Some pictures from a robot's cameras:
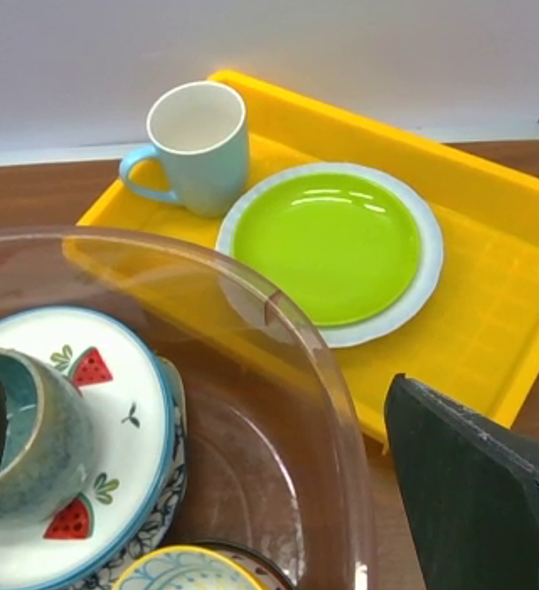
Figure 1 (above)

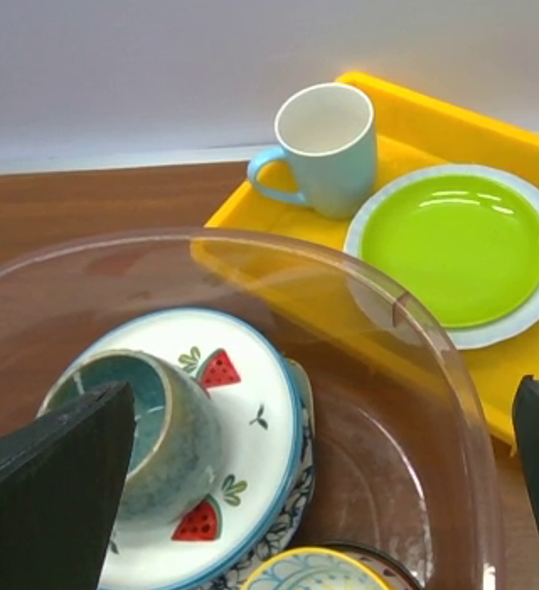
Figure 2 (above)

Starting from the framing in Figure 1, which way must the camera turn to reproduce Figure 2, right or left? left
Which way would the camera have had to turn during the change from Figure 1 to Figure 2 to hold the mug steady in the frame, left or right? right
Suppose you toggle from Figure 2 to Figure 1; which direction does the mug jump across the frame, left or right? left
